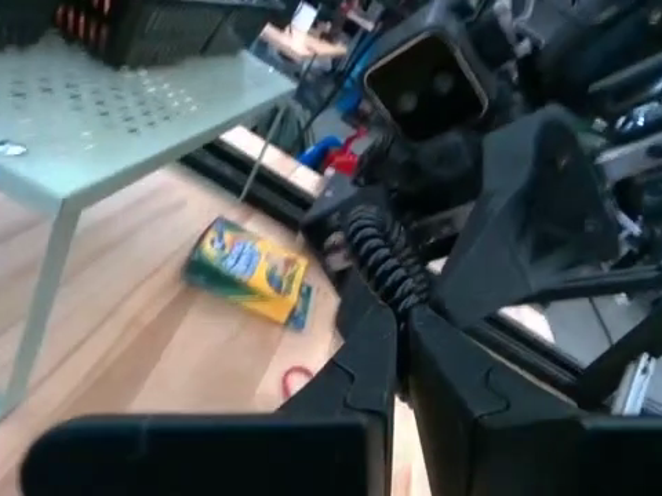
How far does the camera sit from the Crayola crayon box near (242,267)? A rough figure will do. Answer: Looks like 39 centimeters.
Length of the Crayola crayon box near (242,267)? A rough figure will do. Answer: Roughly 12 centimeters at its longest.
